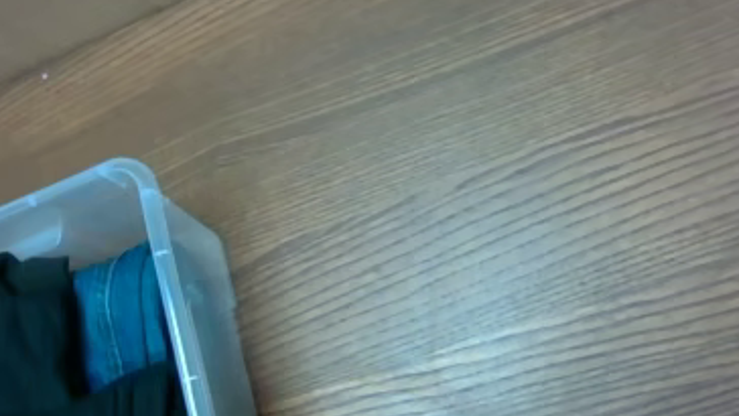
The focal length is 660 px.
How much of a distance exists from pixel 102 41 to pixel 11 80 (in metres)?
0.106

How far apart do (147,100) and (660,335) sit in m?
0.465

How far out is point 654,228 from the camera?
46.8 centimetres

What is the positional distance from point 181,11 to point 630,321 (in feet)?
1.528

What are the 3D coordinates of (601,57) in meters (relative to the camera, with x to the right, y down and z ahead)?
(0.174, -0.113, 0.507)

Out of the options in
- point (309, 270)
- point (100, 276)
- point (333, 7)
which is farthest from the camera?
point (333, 7)

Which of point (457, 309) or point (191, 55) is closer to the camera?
point (457, 309)

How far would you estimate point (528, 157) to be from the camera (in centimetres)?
50.2

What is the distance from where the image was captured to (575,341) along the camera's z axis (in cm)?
46.2

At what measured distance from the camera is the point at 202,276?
483 millimetres

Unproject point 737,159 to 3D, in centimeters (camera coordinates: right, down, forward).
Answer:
(25.5, -3.3, 46.7)

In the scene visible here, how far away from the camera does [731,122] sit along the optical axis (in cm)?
47.4

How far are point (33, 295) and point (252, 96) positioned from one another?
241mm

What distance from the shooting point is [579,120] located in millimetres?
499

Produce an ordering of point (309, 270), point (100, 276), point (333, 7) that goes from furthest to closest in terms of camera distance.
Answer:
point (333, 7) > point (309, 270) > point (100, 276)

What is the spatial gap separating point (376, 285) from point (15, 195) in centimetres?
36.2

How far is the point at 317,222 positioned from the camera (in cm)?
52.9

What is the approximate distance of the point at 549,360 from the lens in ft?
1.519

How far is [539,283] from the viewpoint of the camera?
1.568 ft

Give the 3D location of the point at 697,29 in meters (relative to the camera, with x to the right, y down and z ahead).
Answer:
(0.239, -0.130, 0.495)

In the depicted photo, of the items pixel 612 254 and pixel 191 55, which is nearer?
pixel 612 254

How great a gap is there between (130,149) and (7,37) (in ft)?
0.506

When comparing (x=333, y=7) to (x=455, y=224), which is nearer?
(x=455, y=224)
